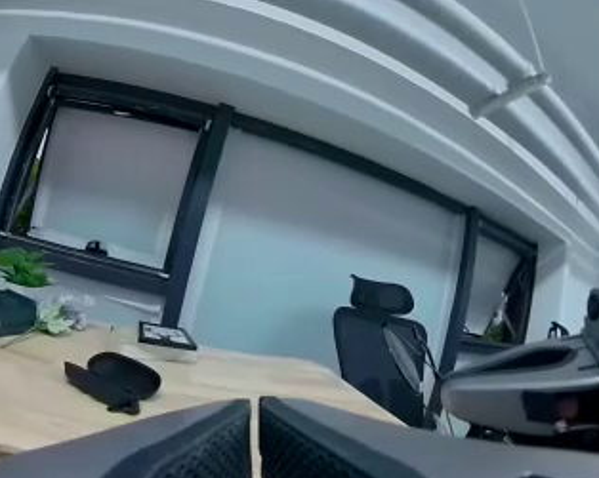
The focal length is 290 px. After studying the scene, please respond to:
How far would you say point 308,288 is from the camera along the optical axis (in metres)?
1.499

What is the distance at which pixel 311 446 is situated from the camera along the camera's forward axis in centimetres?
7.5

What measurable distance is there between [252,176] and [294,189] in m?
0.230

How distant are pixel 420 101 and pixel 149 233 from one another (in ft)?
4.935

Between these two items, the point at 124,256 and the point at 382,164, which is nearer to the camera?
the point at 124,256

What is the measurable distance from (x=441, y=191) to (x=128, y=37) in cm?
188.3

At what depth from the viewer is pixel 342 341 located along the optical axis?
3.537 ft

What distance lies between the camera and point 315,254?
1.529 meters

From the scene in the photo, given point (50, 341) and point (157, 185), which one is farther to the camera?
point (157, 185)

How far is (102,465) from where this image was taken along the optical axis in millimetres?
50

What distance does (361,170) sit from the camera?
1.620 metres

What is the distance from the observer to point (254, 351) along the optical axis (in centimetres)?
137.0

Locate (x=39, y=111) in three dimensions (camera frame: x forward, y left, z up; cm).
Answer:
(99.3, 121.0, 65.4)

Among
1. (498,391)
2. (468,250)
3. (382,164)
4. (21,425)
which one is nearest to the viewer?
(498,391)

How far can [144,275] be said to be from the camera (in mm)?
1138

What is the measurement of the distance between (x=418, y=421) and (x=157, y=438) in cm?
134.8

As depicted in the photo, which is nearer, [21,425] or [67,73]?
[21,425]

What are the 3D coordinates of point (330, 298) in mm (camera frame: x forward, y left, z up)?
(1544, -174, -319)

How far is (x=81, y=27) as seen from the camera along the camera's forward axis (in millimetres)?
863

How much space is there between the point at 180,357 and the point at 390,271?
133.9 cm

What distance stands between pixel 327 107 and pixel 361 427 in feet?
4.313

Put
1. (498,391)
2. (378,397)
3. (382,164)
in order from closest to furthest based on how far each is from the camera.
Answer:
1. (498,391)
2. (378,397)
3. (382,164)

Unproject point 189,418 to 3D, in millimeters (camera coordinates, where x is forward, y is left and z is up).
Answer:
(83, 36, -62)
